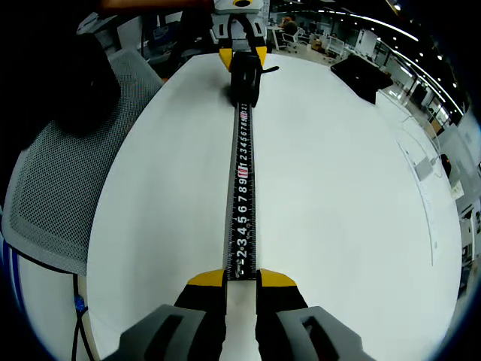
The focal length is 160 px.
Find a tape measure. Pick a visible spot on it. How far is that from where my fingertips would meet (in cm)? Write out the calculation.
Where the fingertips would meet: at (246, 264), depth ≈ 12.5 cm
Tape measure: at (241, 240), depth ≈ 13.0 cm
Forward = object depth - fingertip depth = 13.0 - 12.5 = 0.5 cm
Right of the fingertips ≈ -0.4 cm
Down from the fingertips ≈ -2.1 cm
Straight-line distance = √(forward² + right² + down²) = √(0.5² + (-0.4)² + (-2.1)²) = 2.2 cm
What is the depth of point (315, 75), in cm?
33.7
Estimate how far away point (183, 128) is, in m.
0.206
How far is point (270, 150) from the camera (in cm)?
18.9
